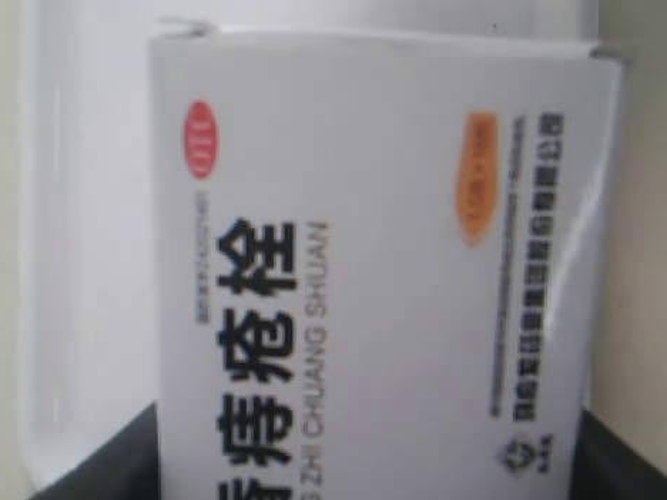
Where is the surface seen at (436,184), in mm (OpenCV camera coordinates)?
(12, -7, 79)

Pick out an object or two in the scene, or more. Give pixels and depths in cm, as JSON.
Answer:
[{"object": "medicine box", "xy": [371, 329], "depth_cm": 8.3}, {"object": "tray", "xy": [73, 228], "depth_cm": 26.0}]

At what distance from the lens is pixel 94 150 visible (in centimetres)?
25.9

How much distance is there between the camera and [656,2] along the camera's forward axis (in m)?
0.210

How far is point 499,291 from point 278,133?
3.2 cm

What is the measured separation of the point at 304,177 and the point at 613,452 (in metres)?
0.055

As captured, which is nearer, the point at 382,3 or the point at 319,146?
the point at 319,146

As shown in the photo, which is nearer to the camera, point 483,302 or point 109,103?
point 483,302

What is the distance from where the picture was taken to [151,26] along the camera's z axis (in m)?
0.253

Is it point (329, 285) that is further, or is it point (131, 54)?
point (131, 54)

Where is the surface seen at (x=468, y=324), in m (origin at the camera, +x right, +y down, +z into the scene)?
(0.016, 0.009, 0.084)

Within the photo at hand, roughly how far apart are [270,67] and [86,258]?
0.203 meters

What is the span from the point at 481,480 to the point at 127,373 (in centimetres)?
19.1

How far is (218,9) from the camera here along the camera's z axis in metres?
0.247

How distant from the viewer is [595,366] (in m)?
0.214

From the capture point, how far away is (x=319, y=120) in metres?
0.077

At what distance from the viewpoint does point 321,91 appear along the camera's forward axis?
0.076m

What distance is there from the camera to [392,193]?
0.079 meters
